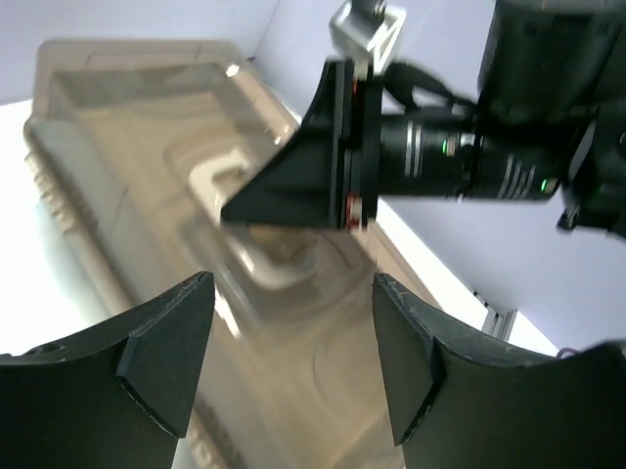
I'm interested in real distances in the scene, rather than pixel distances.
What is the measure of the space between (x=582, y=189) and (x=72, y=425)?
246 mm

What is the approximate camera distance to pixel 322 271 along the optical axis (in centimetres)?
29.1

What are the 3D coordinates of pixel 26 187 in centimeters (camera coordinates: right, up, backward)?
(-31.7, 5.8, -43.1)

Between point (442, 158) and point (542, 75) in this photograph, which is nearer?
point (542, 75)

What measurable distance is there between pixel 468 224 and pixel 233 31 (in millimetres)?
566

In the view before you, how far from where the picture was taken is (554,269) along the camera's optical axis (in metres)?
0.681

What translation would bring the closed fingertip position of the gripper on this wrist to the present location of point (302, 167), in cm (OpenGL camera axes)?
(0.4, 6.0, -8.8)

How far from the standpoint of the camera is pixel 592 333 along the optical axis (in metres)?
0.700

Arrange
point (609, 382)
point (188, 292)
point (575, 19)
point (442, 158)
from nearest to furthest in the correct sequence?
point (609, 382) → point (188, 292) → point (575, 19) → point (442, 158)

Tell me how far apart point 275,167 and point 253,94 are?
0.149 meters

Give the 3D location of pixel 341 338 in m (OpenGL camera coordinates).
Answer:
(0.026, -0.072, -0.276)

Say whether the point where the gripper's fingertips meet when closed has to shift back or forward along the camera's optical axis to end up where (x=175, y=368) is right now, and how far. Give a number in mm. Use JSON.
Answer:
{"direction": "back", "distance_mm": 43}

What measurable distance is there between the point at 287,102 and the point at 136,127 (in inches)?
22.70

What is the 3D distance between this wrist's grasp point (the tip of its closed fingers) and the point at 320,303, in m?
0.136

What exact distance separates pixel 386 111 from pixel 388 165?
3.3 centimetres

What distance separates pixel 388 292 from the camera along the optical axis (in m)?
0.119

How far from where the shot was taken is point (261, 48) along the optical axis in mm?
797

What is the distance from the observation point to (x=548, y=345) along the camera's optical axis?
74.5cm

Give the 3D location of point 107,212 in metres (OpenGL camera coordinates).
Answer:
(-0.154, 0.020, -0.296)

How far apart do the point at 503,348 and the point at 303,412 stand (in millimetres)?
190

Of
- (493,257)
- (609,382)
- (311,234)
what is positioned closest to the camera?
(609,382)

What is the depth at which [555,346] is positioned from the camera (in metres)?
0.751

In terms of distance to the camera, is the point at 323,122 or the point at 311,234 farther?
the point at 311,234

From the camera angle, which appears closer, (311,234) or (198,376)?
(198,376)

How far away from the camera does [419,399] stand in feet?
0.285

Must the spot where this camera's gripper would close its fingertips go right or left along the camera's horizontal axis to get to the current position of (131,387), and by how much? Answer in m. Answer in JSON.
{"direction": "left", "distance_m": 0.032}

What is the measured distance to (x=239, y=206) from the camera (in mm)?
251
